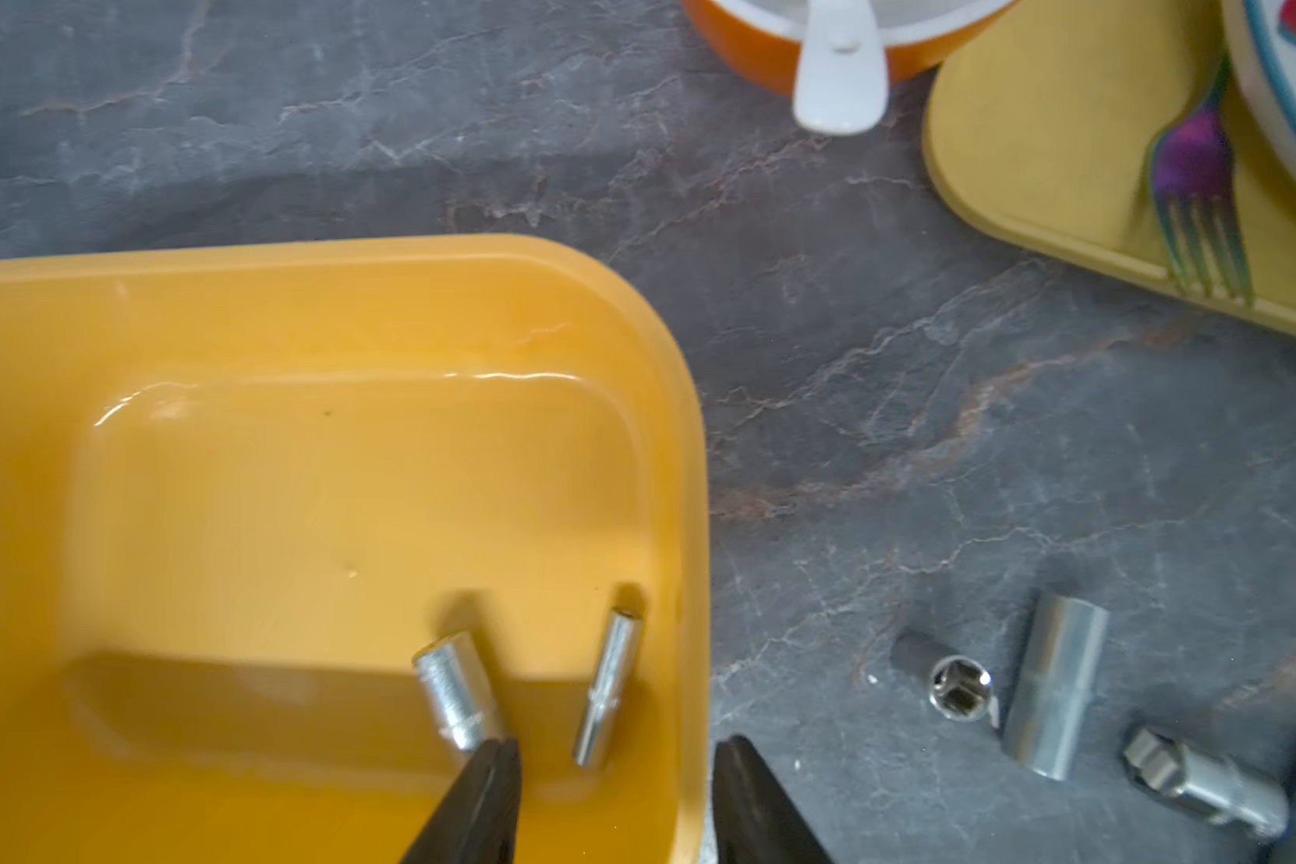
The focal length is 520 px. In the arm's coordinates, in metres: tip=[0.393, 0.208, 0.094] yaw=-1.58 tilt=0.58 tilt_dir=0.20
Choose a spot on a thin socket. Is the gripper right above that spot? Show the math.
Thin socket: pixel (608, 689)
Spot straight below the gripper: (647, 657)
Error right in the image ≈ -0.012 m
Error up in the image ≈ -0.009 m
Image right, in the arm's axes = (cos(yaw), sin(yaw)) = (cos(-1.58), sin(-1.58)) = (-0.009, -1.000)
Image up, in the arm's axes = (-sin(yaw), cos(yaw)) = (1.000, -0.009)
Move = error right × image right + error up × image up = -0.012 × (-0.009, -1.000) + (-0.009) × (1.000, -0.009) = (-0.009, 0.012) m
Goal = tip + move = (0.393, 0.208) + (-0.009, 0.012) = (0.384, 0.220) m
Length of the move = √((-0.009)² + 0.012²) = 0.015 m
Lined up (within 0.02 m)? 0.015 < 0.02, so yes
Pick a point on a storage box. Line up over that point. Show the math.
Storage box: pixel (285, 486)
Spot straight below the gripper: (647, 657)
Error right in the image ≈ -0.132 m
Error up in the image ≈ 0.052 m
Image right, in the arm's axes = (cos(yaw), sin(yaw)) = (cos(-1.58), sin(-1.58)) = (-0.009, -1.000)
Image up, in the arm's axes = (-sin(yaw), cos(yaw)) = (1.000, -0.009)
Move = error right × image right + error up × image up = -0.132 × (-0.009, -1.000) + 0.052 × (1.000, -0.009) = (0.053, 0.132) m
Goal = tip + move = (0.393, 0.208) + (0.053, 0.132) = (0.446, 0.340) m
Length of the move = √(0.053² + 0.132²) = 0.142 m
Already lined up (within 0.02 m)? 0.142 ≥ 0.02, so no
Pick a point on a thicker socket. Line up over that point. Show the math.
Thicker socket: pixel (457, 702)
Spot straight below the gripper: (647, 657)
Error right in the image ≈ -0.058 m
Error up in the image ≈ -0.012 m
Image right, in the arm's axes = (cos(yaw), sin(yaw)) = (cos(-1.58), sin(-1.58)) = (-0.009, -1.000)
Image up, in the arm's axes = (-sin(yaw), cos(yaw)) = (1.000, -0.009)
Move = error right × image right + error up × image up = -0.058 × (-0.009, -1.000) + (-0.012) × (1.000, -0.009) = (-0.011, 0.058) m
Goal = tip + move = (0.393, 0.208) + (-0.011, 0.058) = (0.382, 0.266) m
Length of the move = √((-0.011)² + 0.058²) = 0.059 m
Already lined up (within 0.02 m)? 0.059 ≥ 0.02, so no
